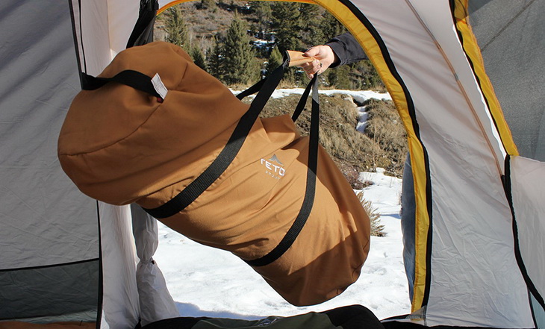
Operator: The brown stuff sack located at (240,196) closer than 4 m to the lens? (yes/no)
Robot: yes
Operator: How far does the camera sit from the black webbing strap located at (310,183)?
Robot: Around 1.77 m.
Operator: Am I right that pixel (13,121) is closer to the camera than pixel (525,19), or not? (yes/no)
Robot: no
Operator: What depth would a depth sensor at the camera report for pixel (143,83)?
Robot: It's about 1.54 m away.
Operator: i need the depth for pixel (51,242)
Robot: Estimated at 2.42 m.
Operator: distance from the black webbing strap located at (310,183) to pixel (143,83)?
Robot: 0.50 m
